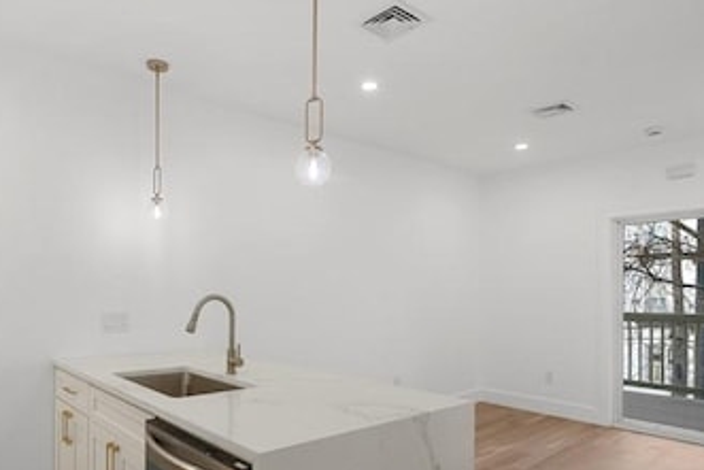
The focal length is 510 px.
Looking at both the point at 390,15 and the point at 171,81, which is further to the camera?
the point at 171,81

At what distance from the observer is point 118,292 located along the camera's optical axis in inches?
117

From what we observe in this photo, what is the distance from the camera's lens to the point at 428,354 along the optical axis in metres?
5.27

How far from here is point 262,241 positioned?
3.87m

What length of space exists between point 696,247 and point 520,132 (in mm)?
2107

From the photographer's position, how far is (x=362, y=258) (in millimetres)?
4710

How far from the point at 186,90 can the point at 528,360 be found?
4.39 meters

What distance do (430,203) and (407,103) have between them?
176 cm

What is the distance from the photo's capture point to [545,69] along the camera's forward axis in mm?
3441

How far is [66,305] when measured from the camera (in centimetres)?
275

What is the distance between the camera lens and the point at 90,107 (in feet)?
9.82

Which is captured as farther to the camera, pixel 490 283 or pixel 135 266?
pixel 490 283

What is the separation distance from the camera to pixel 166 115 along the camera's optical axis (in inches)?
132

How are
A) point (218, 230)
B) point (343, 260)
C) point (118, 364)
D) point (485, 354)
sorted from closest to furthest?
point (118, 364)
point (218, 230)
point (343, 260)
point (485, 354)

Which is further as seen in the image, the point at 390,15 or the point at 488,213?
the point at 488,213

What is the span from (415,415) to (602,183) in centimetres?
447

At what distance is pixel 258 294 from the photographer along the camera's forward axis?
12.4 ft

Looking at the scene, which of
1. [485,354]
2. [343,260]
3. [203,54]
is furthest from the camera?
[485,354]

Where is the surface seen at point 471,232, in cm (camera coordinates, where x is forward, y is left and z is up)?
(604, -130, -3)

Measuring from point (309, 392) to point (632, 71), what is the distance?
2930 millimetres

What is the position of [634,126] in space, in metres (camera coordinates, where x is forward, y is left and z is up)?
(4.61, -2.26, 0.83)

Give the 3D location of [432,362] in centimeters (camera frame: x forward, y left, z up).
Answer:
(531, -81, -138)

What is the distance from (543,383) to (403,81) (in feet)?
11.9
